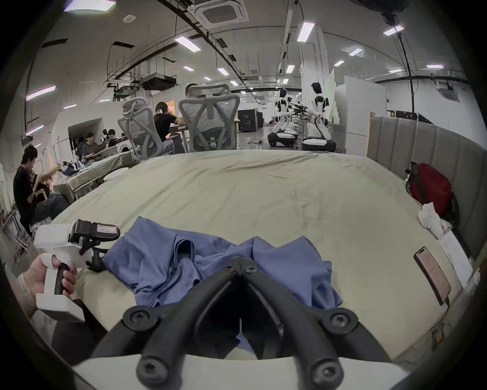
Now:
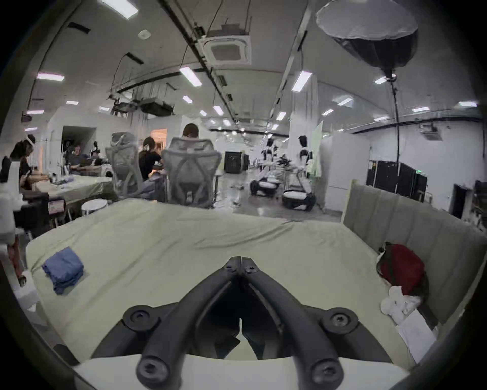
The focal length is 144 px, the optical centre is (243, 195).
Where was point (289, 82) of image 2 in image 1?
[292, 34]
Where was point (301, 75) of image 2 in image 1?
[304, 26]
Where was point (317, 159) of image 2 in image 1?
[333, 106]
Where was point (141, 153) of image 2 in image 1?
[155, 117]
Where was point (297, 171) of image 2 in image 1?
[314, 118]
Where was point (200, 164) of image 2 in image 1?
[220, 107]
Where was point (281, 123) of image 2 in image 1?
[291, 76]
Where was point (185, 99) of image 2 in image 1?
[186, 69]
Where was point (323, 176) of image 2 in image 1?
[341, 123]
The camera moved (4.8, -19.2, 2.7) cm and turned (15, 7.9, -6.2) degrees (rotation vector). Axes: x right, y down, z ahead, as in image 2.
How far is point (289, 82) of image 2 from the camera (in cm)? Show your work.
Same point in image 1: (292, 34)
Lens distortion: too large to triangulate
Depth ~ 489.7 cm
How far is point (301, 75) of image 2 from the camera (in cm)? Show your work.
Same point in image 1: (304, 26)
Lens distortion: too large to triangulate
Depth ~ 272.9 cm
